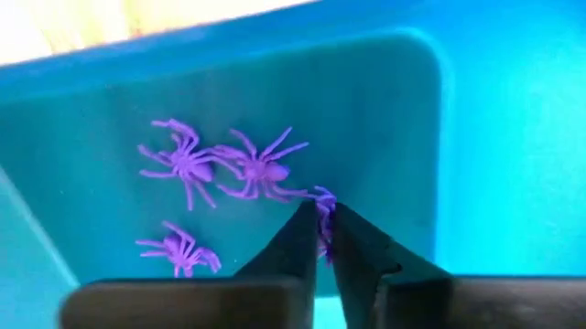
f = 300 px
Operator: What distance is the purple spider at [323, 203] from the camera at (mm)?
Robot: roughly 108 mm
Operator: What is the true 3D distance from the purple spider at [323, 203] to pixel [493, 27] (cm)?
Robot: roughly 7.4 cm
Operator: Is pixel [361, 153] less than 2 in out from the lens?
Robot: no
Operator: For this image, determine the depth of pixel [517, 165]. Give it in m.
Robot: roughly 0.101 m
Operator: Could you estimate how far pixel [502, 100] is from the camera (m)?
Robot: roughly 0.091 m
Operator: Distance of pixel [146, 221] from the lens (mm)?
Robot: roughly 121 mm
